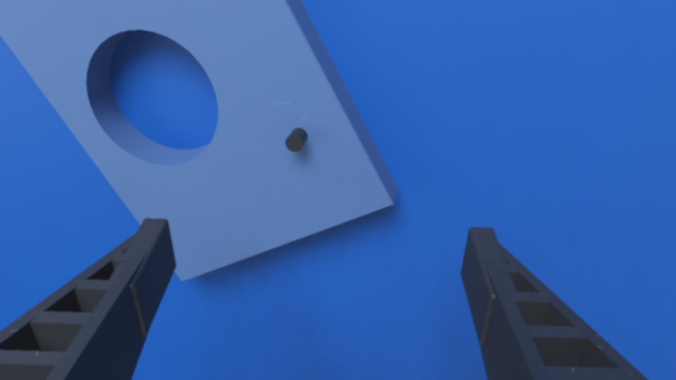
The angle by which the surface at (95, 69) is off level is 90°.
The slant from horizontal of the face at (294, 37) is 0°.
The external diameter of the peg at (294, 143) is 0.5 cm.
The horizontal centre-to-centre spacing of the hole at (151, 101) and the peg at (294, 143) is 4.6 cm.
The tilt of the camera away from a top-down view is 30°.
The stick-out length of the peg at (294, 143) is 0.6 cm.
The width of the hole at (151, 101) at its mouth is 4.2 cm.
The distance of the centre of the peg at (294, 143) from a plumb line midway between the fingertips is 2.1 cm.
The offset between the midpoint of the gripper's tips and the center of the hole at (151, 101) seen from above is 6.3 cm.
